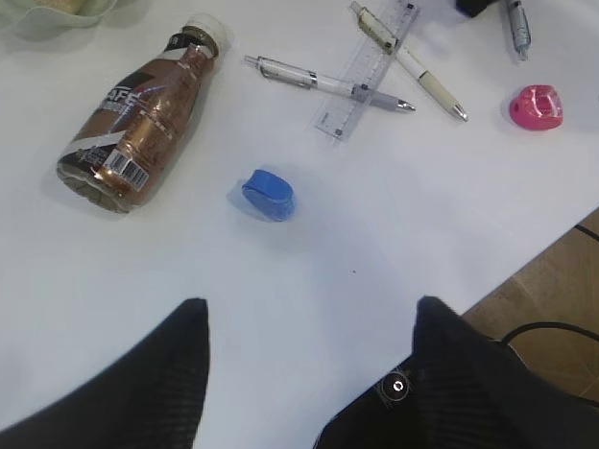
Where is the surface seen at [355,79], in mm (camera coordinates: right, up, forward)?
(48, 124, 400)

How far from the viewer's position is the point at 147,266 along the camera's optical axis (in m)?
0.338

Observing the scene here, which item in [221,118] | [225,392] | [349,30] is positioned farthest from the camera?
[349,30]

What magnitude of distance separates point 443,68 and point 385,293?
212 millimetres

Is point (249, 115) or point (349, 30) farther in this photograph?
point (349, 30)

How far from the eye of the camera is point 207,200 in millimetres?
358

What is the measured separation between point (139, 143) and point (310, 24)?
0.663 feet

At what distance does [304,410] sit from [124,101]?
0.780ft

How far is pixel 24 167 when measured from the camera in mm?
351

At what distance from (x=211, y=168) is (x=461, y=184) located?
20.1cm

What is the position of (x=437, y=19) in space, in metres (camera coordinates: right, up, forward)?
(0.128, 0.190, 0.434)

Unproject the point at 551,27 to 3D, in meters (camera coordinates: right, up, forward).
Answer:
(0.240, 0.188, 0.445)

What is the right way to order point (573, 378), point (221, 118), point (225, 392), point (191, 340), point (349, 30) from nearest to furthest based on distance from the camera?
point (191, 340) → point (225, 392) → point (221, 118) → point (349, 30) → point (573, 378)

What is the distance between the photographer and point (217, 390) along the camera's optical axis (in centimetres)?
31.8

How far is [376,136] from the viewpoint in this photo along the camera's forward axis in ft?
1.277

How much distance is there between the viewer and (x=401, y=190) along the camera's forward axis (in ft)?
1.236

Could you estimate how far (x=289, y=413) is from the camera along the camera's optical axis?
0.319m

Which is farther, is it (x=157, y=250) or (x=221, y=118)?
(x=221, y=118)

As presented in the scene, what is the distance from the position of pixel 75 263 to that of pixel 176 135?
0.113 m

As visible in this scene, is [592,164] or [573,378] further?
[573,378]

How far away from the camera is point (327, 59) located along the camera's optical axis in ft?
1.337

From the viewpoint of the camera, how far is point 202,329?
11.3cm

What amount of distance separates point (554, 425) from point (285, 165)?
31.8cm
